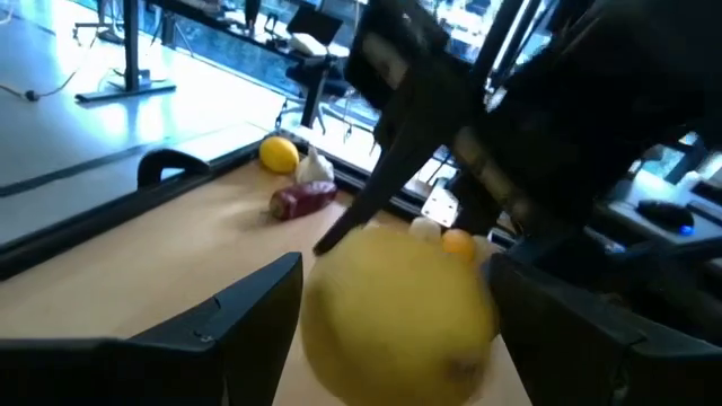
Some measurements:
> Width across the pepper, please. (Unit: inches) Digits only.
1.6
